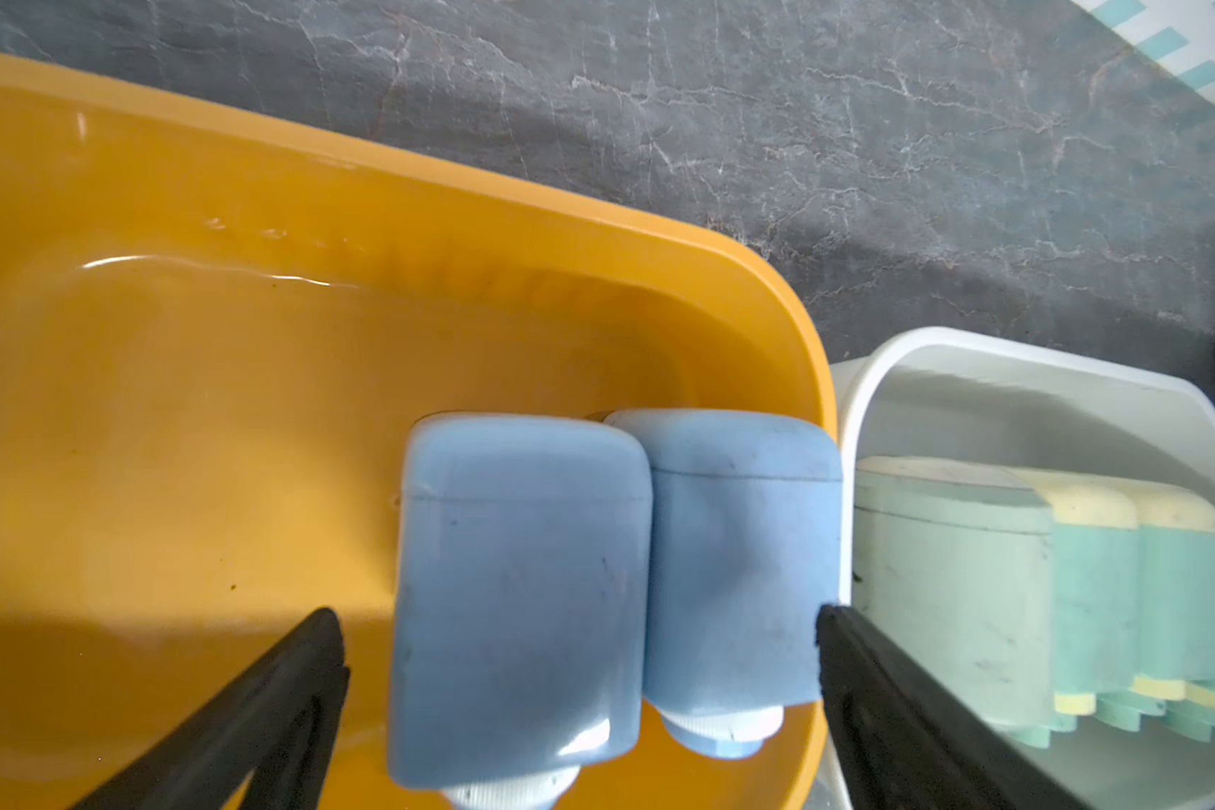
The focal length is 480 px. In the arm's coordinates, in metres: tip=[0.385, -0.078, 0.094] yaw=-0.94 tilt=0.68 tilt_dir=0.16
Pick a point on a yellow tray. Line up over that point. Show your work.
Yellow tray: pixel (194, 293)
Where the gripper would land: (574, 639)
Gap right in the image ≈ -0.094 m
Gap up in the image ≈ 0.077 m
Image right, in the arm's axes = (cos(yaw), sin(yaw)) = (cos(-0.94), sin(-0.94)) = (0.590, -0.808)
Image up, in the arm's axes = (-sin(yaw), cos(yaw)) = (0.808, 0.590)
Move = gap right · image right + gap up · image up = -0.094 · (0.590, -0.808) + 0.077 · (0.808, 0.590) = (0.007, 0.121) m
New position = tip + move = (0.385, -0.078) + (0.007, 0.121) = (0.392, 0.043) m
Distance to move = √(0.007² + 0.121²) = 0.121 m
Already lined up (within 0.02 m)? 0.121 ≥ 0.02, so no
